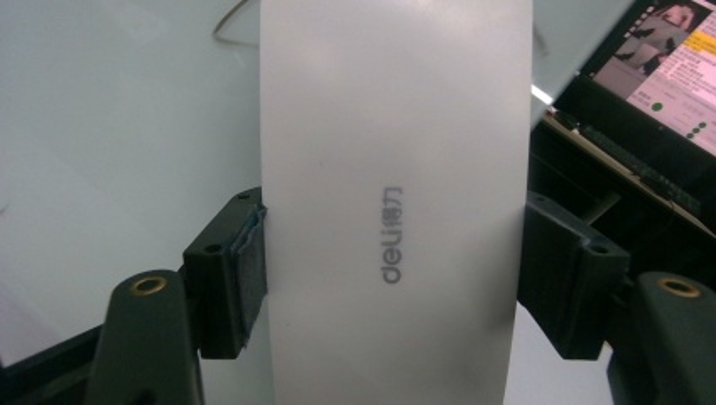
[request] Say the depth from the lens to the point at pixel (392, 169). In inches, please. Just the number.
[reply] 3
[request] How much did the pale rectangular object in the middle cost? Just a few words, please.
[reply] Can't tell from the photo.
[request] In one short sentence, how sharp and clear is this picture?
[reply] The picture is a bit soft and grainy, though the large shapes are easy to make out.
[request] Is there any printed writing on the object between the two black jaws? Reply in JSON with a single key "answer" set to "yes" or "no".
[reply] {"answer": "yes"}
